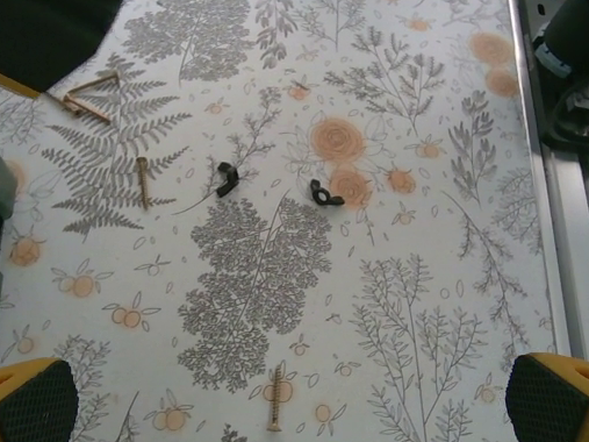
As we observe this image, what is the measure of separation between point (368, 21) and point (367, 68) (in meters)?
0.058

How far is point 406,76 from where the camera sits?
378 mm

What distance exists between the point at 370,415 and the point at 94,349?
0.158 meters

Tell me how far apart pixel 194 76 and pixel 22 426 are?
31.6cm

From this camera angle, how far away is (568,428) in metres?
0.077

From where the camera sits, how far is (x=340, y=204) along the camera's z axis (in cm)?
31.2

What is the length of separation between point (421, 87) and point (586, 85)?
0.438 feet

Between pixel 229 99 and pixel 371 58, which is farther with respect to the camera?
pixel 371 58

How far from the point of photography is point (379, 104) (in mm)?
360

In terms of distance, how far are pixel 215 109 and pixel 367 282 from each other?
0.169 metres

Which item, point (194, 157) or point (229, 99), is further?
point (229, 99)

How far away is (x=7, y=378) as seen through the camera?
0.263ft

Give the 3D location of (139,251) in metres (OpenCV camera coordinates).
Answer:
(-0.097, 0.019, 0.285)

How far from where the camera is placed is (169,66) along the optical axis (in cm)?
35.6

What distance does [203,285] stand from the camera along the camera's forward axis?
0.279 metres

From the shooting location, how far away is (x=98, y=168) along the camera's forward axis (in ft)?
1.010

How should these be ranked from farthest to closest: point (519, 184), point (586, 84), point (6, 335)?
point (586, 84) → point (519, 184) → point (6, 335)

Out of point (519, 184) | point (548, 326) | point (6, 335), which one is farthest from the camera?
point (519, 184)

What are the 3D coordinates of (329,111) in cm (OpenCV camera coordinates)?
(2.7, -8.5, 35.2)

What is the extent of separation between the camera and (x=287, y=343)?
0.883ft

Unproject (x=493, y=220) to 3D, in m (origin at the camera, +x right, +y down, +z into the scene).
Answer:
(0.139, -0.001, 0.323)

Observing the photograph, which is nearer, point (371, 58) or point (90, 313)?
point (90, 313)

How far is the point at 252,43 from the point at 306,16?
0.060 metres
